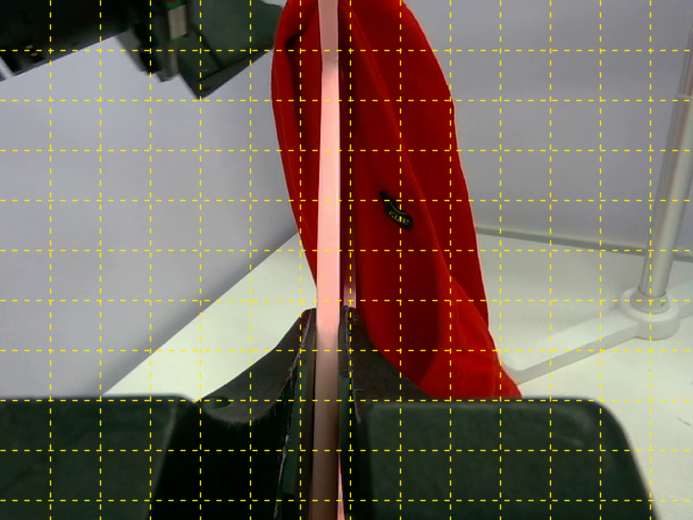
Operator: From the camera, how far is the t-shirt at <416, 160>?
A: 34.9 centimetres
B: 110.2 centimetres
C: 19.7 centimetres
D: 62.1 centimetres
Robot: C
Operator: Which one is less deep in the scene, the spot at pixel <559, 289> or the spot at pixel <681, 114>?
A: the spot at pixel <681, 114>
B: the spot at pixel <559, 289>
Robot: A
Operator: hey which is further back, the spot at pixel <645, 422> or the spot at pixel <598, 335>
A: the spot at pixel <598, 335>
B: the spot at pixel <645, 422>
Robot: A
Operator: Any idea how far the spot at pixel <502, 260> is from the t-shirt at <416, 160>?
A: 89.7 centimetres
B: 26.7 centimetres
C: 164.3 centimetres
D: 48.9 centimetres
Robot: D
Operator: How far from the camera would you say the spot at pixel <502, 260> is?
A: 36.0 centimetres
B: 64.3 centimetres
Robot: B
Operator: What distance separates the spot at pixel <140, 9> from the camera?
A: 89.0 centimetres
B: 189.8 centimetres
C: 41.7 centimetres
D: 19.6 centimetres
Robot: D
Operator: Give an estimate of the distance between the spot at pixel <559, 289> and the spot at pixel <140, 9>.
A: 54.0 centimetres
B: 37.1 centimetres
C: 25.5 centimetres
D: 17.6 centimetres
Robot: A
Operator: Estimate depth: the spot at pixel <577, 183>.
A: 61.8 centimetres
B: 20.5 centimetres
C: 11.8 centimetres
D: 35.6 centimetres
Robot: A
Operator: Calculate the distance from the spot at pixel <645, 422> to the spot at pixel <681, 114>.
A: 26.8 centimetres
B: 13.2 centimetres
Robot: A
